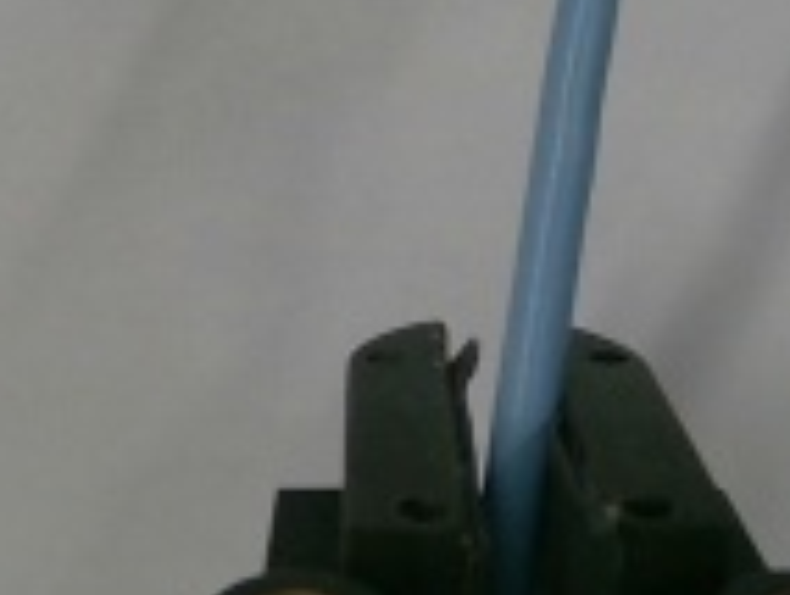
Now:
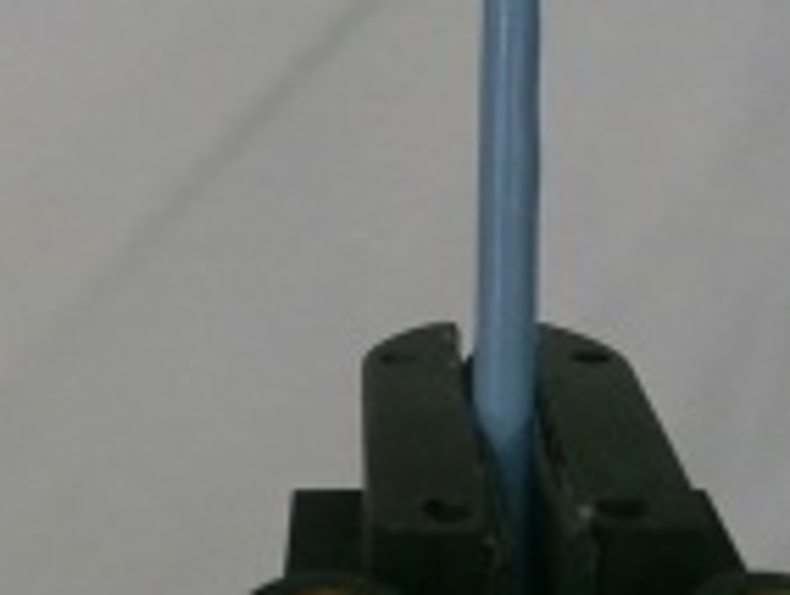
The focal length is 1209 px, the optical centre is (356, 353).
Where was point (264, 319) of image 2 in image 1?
[7, 232]
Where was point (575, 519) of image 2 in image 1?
on the gripper
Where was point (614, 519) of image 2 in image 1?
on the gripper
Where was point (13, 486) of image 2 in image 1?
out of view
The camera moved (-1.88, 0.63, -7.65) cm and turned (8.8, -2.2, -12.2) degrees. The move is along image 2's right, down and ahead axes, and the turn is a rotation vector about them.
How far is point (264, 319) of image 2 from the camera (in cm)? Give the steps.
In image 1: (7, 232)
Lens distortion: small
Corrected for the turn = (7, 232) rotated by (-8.8, 2.2, 12.2) degrees = (72, 352)
Parallax in x = 72 - 264 = -192 px
Pixels from centre = 72 - 356 = -284 px
Depth = (focal length · move right - pixels from centre · move ahead) / parallax = (1209 · (-1.88) - (-284) · (-7.65)) / (-192) = (-2272.92 - 2172.6) / (-192) = -4445.52 / (-192) = 23.2 cm
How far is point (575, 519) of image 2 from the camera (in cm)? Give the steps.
In image 1: it moves with the camera, so can't triangulate
Estimated depth ≈ 6.7 cm
